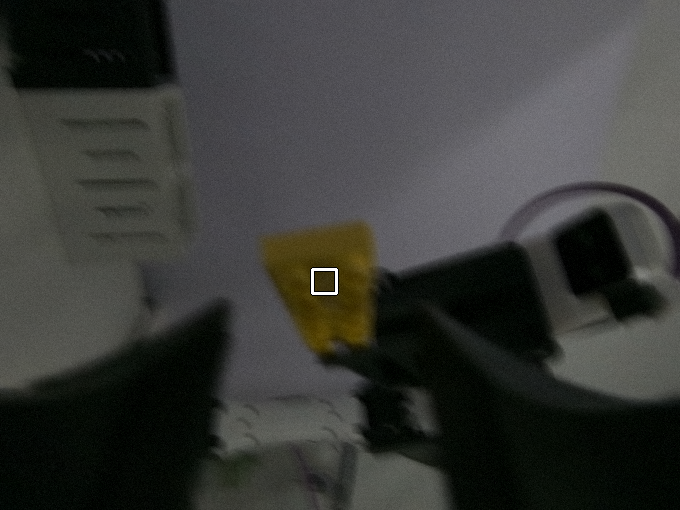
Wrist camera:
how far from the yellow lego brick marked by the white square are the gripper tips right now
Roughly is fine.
About 0.03m.
